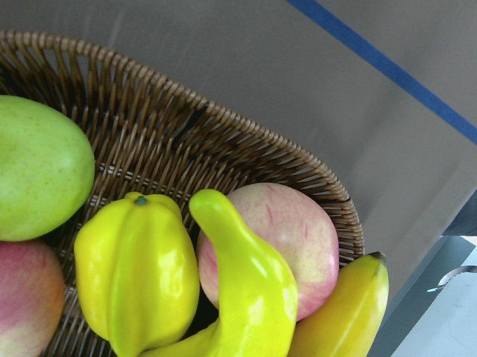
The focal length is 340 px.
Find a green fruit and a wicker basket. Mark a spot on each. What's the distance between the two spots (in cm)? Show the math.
Green fruit: at (47, 158), depth ≈ 15.6 cm
Wicker basket: at (161, 139), depth ≈ 21.4 cm
Offset across the image ≈ 4.2 cm
Depth offset = 21.4 - 15.6 = 5.8 cm
Distance = √(offset across the image² + depth offset²) = √(4.2² + 5.8²) = 7.2 cm
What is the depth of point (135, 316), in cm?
17.2
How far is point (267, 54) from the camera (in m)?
0.217
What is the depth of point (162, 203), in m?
0.192
